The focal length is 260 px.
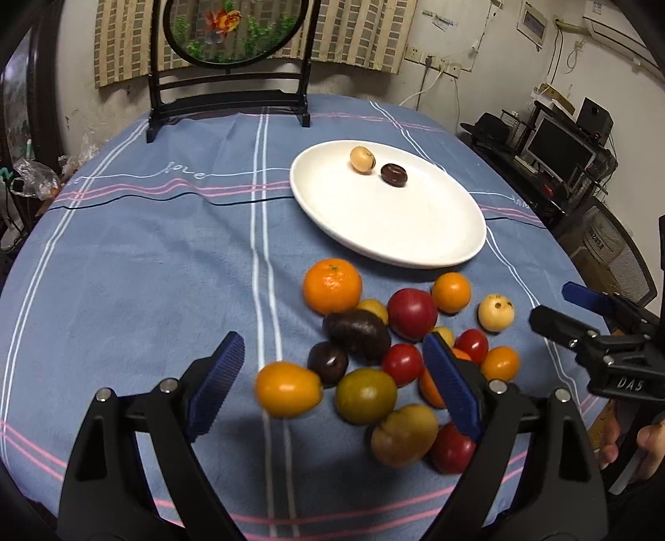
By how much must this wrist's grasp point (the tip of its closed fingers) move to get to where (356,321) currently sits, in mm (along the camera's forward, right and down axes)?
(31, 16, 2)

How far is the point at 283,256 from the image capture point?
0.786 feet

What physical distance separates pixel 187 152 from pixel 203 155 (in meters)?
0.04

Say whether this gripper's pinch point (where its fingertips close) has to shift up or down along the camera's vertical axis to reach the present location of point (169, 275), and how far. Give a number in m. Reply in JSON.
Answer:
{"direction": "up", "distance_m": 0.025}

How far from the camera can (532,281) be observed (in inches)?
10.63

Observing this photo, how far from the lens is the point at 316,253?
248mm

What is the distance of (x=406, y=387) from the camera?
0.17 meters

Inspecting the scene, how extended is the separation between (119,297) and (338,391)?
206 millimetres

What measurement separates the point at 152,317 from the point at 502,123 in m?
1.51

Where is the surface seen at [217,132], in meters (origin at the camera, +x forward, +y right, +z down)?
(0.392, -0.211, -0.243)

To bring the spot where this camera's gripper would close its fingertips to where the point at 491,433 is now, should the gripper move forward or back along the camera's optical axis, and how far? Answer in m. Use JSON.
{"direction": "back", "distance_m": 0.083}

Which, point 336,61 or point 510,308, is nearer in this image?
point 510,308

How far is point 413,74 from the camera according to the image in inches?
38.12

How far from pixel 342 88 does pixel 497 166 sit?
840mm

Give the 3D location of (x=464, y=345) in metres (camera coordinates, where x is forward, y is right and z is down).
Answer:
(0.182, 0.107, 0.066)

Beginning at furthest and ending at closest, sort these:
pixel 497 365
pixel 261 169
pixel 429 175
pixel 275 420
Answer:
pixel 429 175 → pixel 261 169 → pixel 497 365 → pixel 275 420

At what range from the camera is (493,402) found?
0.200 ft

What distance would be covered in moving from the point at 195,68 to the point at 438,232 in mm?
1207

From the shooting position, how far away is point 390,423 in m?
0.12

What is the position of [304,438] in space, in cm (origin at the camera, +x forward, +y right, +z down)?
(13.7, -1.8, 11.3)

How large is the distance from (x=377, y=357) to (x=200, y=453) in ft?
0.46

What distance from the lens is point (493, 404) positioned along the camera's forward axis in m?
0.06

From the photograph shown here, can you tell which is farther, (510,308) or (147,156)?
(147,156)

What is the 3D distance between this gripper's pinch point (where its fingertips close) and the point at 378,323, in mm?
44

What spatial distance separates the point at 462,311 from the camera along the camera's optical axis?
0.744ft

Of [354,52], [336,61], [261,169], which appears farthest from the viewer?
[336,61]
